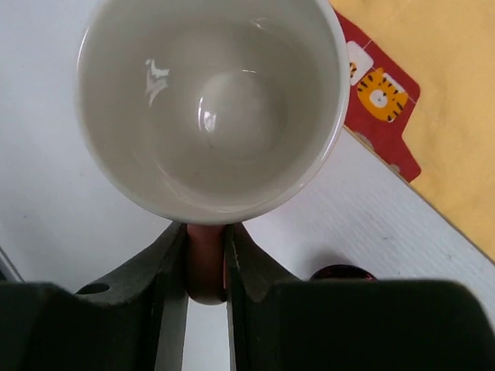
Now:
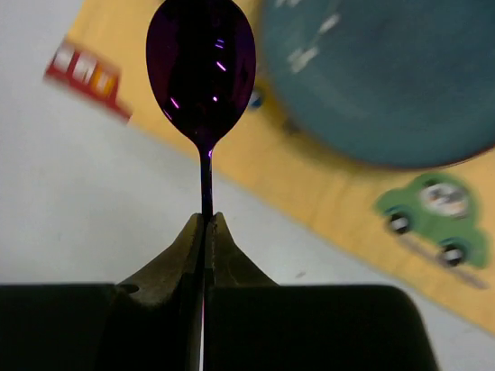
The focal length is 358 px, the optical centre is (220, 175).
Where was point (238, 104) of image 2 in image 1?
moved
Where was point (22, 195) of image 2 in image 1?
hidden
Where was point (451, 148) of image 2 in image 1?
out of view
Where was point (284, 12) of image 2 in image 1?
out of view
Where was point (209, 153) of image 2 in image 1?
moved
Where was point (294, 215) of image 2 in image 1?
out of view
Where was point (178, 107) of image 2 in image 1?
moved
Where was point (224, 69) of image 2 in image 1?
moved
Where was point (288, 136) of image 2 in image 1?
out of view
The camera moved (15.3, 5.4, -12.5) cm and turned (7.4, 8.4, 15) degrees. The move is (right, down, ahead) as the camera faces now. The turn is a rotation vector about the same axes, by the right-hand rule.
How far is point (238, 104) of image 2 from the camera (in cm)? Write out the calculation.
Same point in image 1: it moved, so can't triangulate
Depth ≈ 12.9 cm
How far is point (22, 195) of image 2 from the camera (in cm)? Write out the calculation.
Same point in image 1: hidden, so can't triangulate
Depth ≈ 33.1 cm
